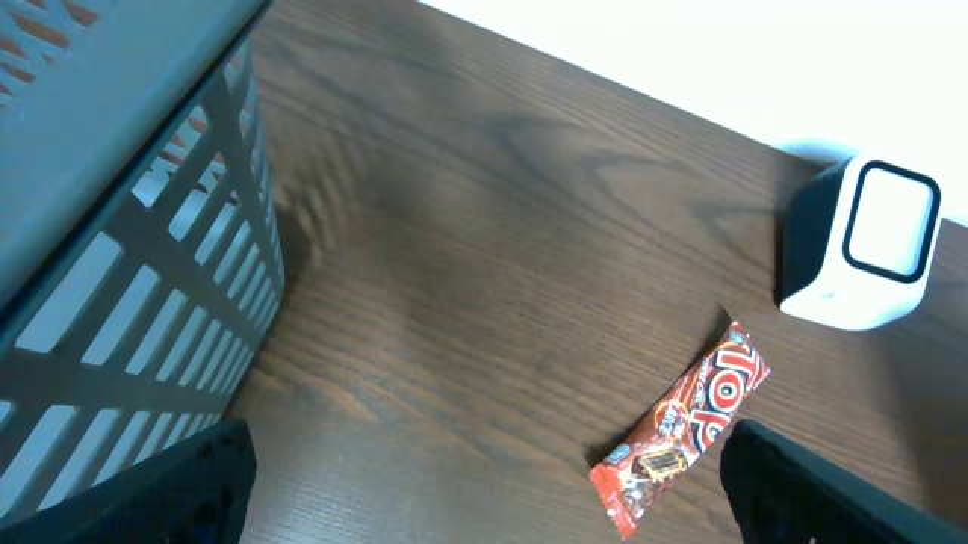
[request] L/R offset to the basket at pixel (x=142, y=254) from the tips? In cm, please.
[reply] 9.6 to the left
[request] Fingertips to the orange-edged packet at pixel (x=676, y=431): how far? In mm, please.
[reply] 291
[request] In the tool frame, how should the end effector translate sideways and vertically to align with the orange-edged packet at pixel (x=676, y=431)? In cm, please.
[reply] 13.3 to the right; 17.8 down
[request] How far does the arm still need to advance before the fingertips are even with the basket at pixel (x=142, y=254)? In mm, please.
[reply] 55
